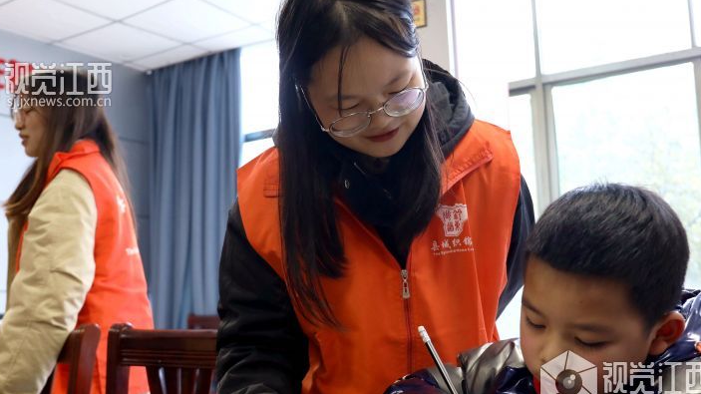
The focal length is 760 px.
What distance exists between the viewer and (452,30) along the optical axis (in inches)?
115

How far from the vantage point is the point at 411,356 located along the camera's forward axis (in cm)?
101

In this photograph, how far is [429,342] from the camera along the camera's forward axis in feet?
2.64

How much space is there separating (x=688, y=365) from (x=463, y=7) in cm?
240

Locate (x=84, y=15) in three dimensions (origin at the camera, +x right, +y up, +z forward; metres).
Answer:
(-1.59, 1.08, 4.57)

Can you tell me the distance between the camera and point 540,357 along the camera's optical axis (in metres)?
0.78

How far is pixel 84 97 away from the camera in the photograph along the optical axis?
1920 mm

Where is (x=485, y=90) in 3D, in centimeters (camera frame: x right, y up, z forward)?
(53, 42, 304)

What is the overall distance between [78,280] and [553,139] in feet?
10.6

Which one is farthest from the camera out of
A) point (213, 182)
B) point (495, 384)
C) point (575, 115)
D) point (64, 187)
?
point (213, 182)

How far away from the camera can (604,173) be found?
166 inches

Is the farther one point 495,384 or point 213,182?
point 213,182

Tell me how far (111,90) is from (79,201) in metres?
3.95

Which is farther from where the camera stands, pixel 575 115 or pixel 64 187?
pixel 575 115

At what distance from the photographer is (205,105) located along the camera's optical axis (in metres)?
5.49

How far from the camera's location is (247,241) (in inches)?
42.1

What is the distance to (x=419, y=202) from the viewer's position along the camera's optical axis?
3.34 feet

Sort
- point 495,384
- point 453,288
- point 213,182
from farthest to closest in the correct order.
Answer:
point 213,182
point 453,288
point 495,384

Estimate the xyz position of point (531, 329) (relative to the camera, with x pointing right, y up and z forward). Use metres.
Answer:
(0.19, -0.14, 0.80)

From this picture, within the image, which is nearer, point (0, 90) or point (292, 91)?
point (292, 91)

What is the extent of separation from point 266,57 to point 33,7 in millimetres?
1561

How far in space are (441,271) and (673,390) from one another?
0.35m

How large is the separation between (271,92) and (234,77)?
0.92 ft
